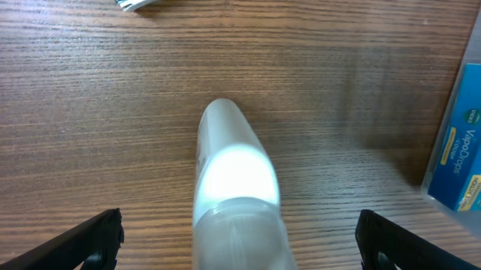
**Question:** How distant is the bottle from the gripper fingertips?
**Answer:** 2.9 cm

